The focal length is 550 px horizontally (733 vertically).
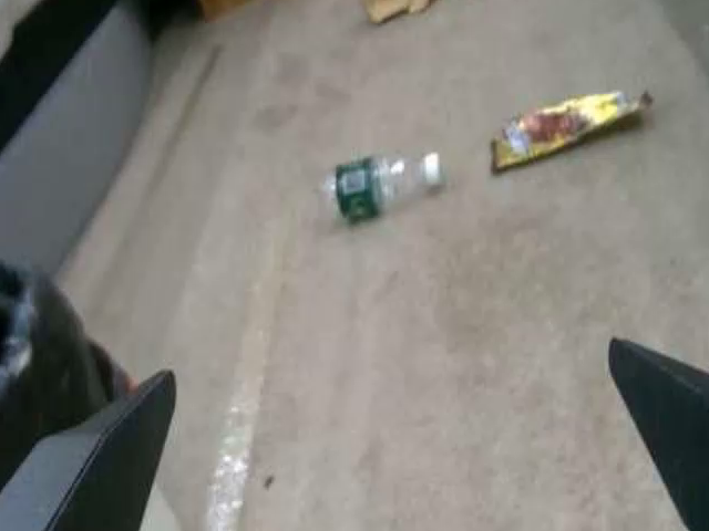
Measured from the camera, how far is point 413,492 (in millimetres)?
513

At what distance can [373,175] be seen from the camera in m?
0.777

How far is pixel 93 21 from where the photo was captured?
52.02 inches

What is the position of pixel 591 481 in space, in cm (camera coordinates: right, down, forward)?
(20.1, 13.9, 46.0)

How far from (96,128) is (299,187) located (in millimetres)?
572

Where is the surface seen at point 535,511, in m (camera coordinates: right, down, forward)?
(0.154, 0.159, 0.462)

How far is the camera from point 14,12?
1.024 meters

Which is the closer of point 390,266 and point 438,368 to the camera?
point 438,368

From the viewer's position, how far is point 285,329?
0.724 meters

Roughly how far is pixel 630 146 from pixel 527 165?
125mm

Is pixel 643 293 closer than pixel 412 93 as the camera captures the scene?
Yes

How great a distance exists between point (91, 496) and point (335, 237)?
72.6cm

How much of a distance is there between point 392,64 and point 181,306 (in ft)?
1.772

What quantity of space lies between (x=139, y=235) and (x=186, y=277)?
0.693 ft

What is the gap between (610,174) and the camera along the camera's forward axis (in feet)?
2.244

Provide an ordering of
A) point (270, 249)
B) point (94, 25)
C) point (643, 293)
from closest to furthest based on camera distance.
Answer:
point (643, 293)
point (270, 249)
point (94, 25)

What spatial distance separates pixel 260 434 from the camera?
625 millimetres

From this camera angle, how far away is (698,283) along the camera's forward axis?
54.4 centimetres

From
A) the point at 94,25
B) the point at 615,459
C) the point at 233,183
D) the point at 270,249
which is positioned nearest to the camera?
the point at 615,459

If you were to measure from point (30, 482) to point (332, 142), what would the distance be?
3.012 feet

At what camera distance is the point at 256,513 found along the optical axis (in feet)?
1.841

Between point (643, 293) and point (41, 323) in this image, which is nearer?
point (41, 323)

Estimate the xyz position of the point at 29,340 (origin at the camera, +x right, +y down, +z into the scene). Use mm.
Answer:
(-228, 39, 379)
